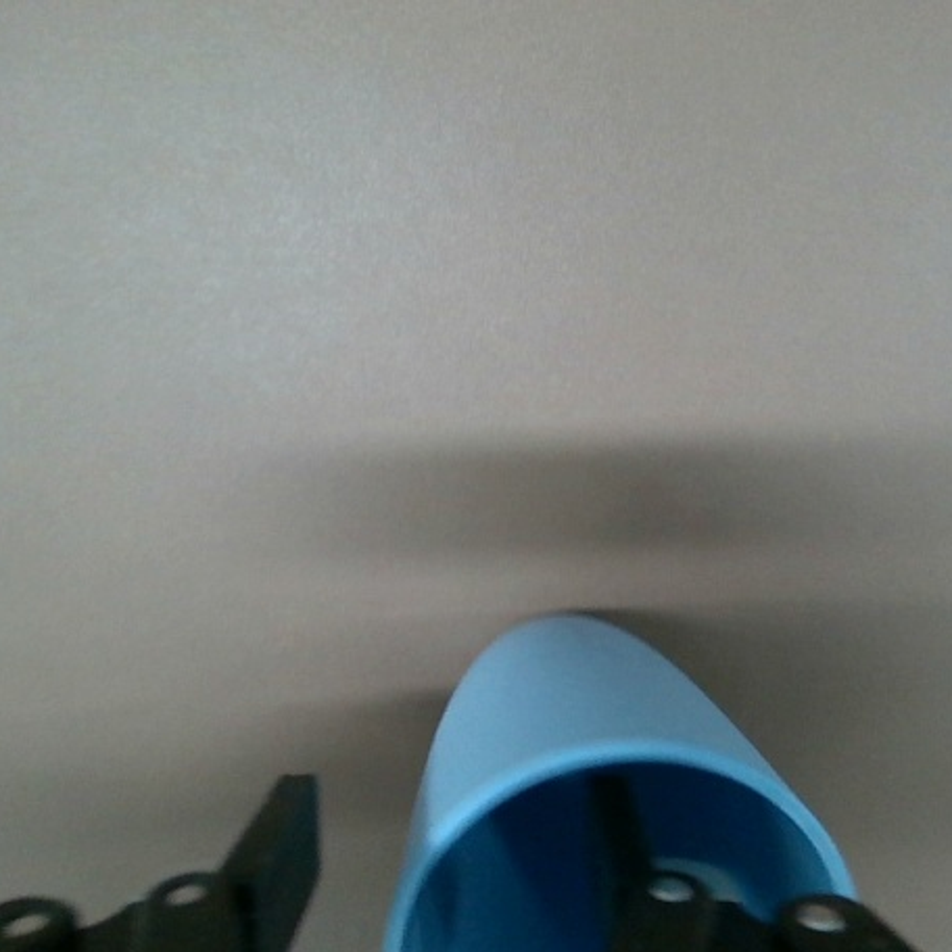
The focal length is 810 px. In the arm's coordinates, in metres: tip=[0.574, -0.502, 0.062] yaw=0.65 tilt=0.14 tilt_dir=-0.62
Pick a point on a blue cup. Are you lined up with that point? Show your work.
Blue cup: pixel (502, 917)
Where the gripper would land: (455, 681)
Gap right in the picture ≈ 0.011 m
Gap up in the picture ≈ -0.036 m
Picture right, in the arm's axes = (cos(yaw), sin(yaw)) = (cos(0.65), sin(0.65)) = (0.796, 0.605)
Picture up, in the arm's axes = (-sin(yaw), cos(yaw)) = (-0.605, 0.796)
Move = gap right × picture right + gap up × picture up = 0.011 × (0.796, 0.605) + (-0.036) × (-0.605, 0.796) = (0.031, -0.022) m
Target = tip + move = (0.574, -0.502) + (0.031, -0.022) = (0.605, -0.524) m
Distance to move = √(0.031² + (-0.022)²) = 0.038 m
Lined up (within 0.02 m)? 0.038 ≥ 0.02, so no
